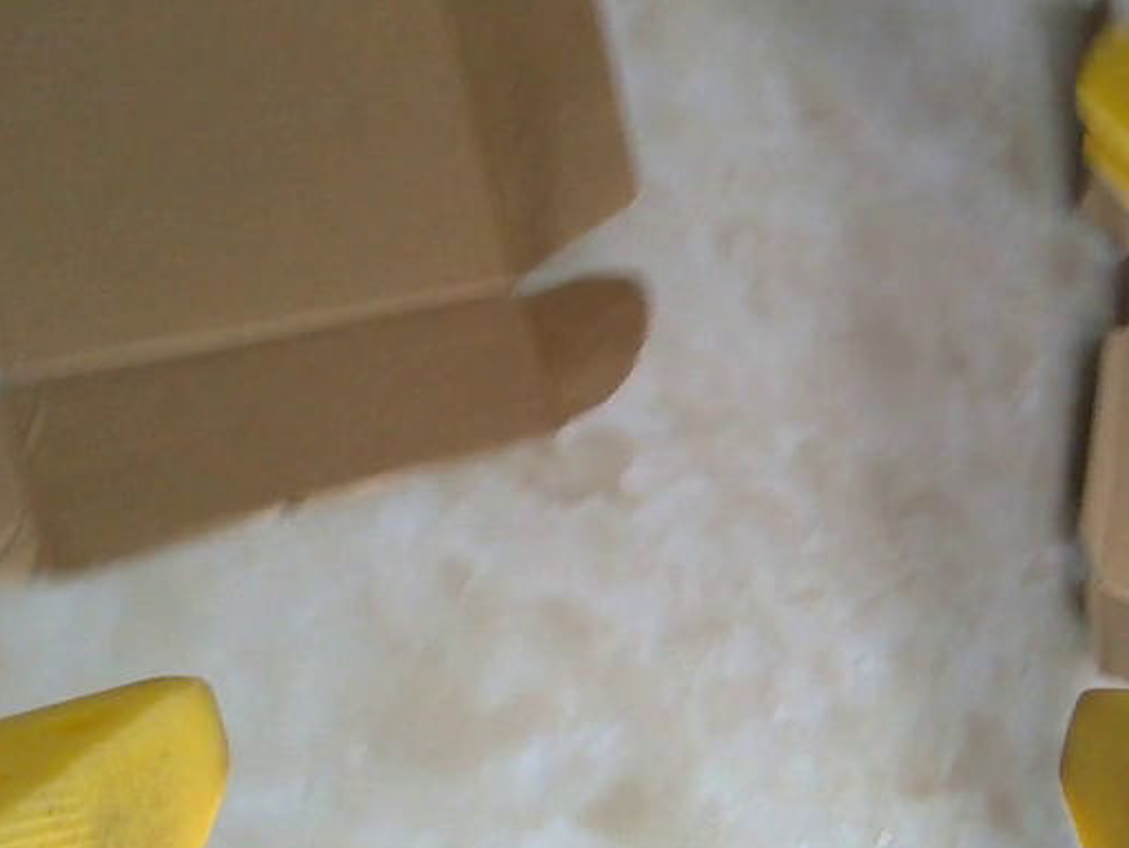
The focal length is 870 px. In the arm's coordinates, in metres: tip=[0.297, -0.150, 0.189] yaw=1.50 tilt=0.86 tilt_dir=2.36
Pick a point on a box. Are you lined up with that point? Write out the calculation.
Box: pixel (275, 125)
Going straight down, the gripper lands at: (247, 614)
Offset right in the image ≈ -0.004 m
Offset up in the image ≈ 0.137 m
Image right, in the arm's axes = (cos(yaw), sin(yaw)) = (cos(1.50), sin(1.50)) = (0.071, 0.997)
Image up, in the arm's axes = (-sin(yaw), cos(yaw)) = (-0.997, 0.071)
Move = offset right × image right + offset up × image up = -0.004 × (0.071, 0.997) + 0.137 × (-0.997, 0.071) = (-0.137, 0.006) m
Goal = tip + move = (0.297, -0.150) + (-0.137, 0.006) = (0.160, -0.144) m
Length of the move = √((-0.137)² + 0.006²) = 0.137 m
Lined up (within 0.02 m)? 0.137 ≥ 0.02, so no
